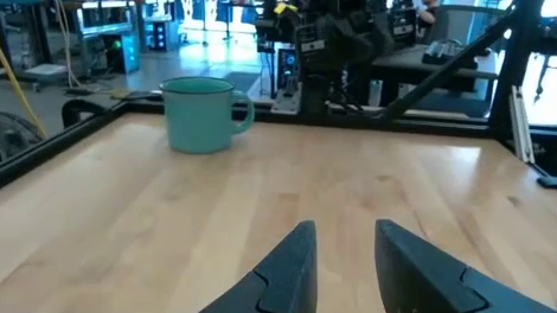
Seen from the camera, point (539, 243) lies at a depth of 393 mm.
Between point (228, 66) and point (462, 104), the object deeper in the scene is point (228, 66).
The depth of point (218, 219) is 427 mm.
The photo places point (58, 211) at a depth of 435 mm.
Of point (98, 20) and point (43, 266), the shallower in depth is point (43, 266).
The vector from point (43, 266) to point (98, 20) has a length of 4978 mm.
